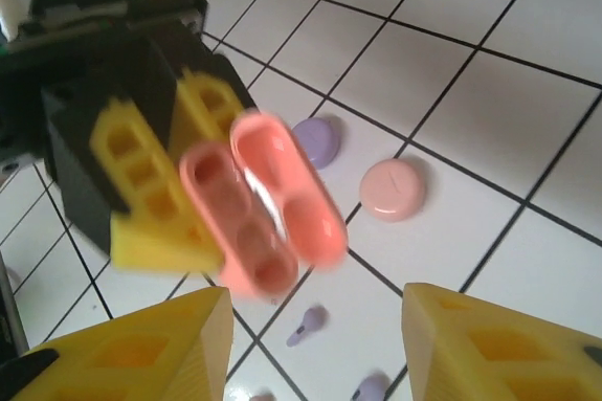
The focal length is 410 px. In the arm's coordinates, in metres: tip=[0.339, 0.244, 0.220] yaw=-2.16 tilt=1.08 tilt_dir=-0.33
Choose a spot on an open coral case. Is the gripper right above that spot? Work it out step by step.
Open coral case: pixel (266, 213)
Going straight down, the gripper lands at: (462, 372)
Error right in the picture ≈ -0.032 m
Error up in the picture ≈ 0.040 m
Picture right, in the arm's axes = (cos(yaw), sin(yaw)) = (cos(-2.16), sin(-2.16)) = (-0.556, -0.831)
Picture up, in the arm's axes = (-sin(yaw), cos(yaw)) = (0.831, -0.556)
Move = error right * picture right + error up * picture up = -0.032 * (-0.556, -0.831) + 0.040 * (0.831, -0.556) = (0.051, 0.004) m
Target = tip + move = (0.339, 0.244) + (0.051, 0.004) = (0.390, 0.248) m
Length of the move = sqrt(0.051^2 + 0.004^2) = 0.051 m
Lined up (within 0.02 m)? 0.051 >= 0.02, so no
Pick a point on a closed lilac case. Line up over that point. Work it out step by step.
Closed lilac case: pixel (315, 139)
Going straight down, the gripper lands at: (462, 372)
Error right in the picture ≈ -0.083 m
Error up in the picture ≈ 0.182 m
Picture right, in the arm's axes = (cos(yaw), sin(yaw)) = (cos(-2.16), sin(-2.16)) = (-0.556, -0.831)
Picture up, in the arm's axes = (-sin(yaw), cos(yaw)) = (0.831, -0.556)
Move = error right * picture right + error up * picture up = -0.083 * (-0.556, -0.831) + 0.182 * (0.831, -0.556) = (0.197, -0.032) m
Target = tip + move = (0.339, 0.244) + (0.197, -0.032) = (0.536, 0.212) m
Length of the move = sqrt(0.197^2 + (-0.032)^2) = 0.200 m
Lined up already (within 0.02 m)? 0.200 >= 0.02, so no
